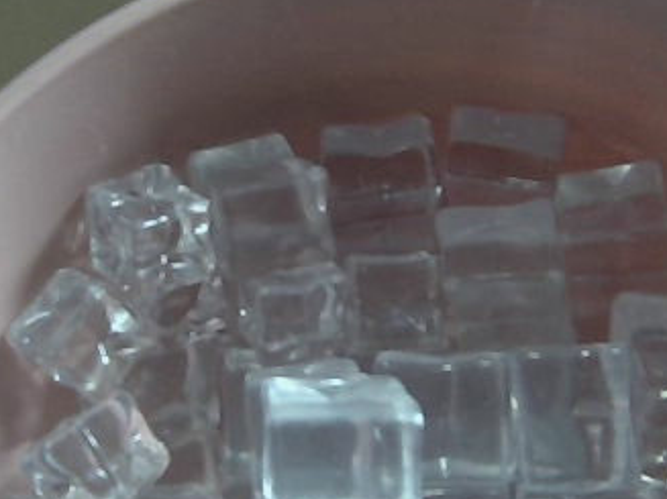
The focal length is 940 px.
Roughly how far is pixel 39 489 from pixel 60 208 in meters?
0.055

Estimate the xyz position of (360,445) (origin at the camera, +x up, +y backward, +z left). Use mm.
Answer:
(-33, -158, -4)

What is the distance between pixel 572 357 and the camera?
17.5 cm

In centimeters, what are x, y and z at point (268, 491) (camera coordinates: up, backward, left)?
(-4.1, -15.8, 1.1)

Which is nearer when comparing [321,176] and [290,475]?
[290,475]

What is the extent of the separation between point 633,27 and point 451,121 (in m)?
0.047

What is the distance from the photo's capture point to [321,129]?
0.193 meters

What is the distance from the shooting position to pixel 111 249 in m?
0.181

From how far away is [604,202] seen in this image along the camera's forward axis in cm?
18.6

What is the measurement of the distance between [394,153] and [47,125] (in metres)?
0.073

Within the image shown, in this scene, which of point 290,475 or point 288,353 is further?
point 288,353

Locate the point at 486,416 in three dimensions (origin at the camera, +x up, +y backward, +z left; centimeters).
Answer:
(-3.1, -17.6, -2.8)

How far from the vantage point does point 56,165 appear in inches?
6.46

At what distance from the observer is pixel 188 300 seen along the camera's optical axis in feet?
0.604

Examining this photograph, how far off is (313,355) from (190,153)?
46 mm

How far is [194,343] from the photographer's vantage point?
18.5cm

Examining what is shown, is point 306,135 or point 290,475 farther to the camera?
point 306,135

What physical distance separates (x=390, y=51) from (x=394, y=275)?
0.043 m

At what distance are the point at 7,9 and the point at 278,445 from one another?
150mm

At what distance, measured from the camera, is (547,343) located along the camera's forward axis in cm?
18.0

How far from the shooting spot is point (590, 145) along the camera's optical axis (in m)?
0.189
